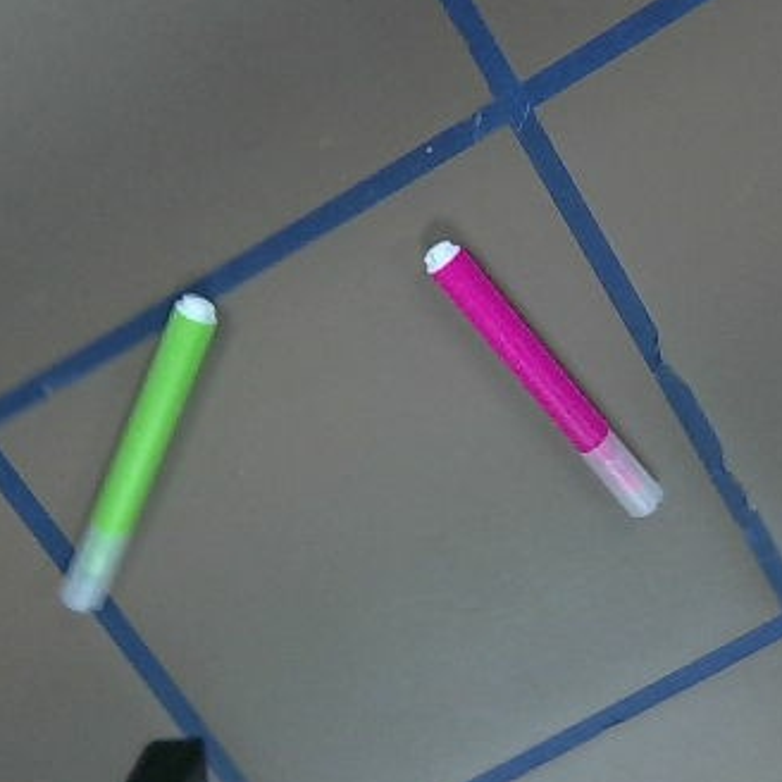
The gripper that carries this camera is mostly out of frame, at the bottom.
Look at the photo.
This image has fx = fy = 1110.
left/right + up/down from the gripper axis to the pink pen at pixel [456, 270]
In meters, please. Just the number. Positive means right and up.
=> -0.013, 0.063
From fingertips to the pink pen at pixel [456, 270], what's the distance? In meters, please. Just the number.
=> 0.255
